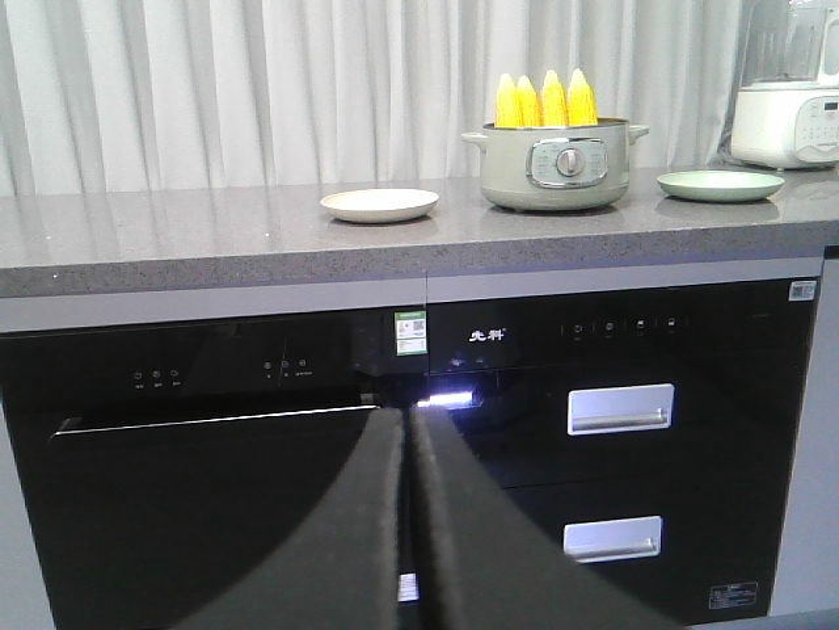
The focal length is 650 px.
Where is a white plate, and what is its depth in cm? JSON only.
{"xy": [362, 213], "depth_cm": 99.1}
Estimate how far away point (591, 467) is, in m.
1.024
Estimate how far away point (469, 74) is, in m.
1.433
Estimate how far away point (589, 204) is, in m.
1.007
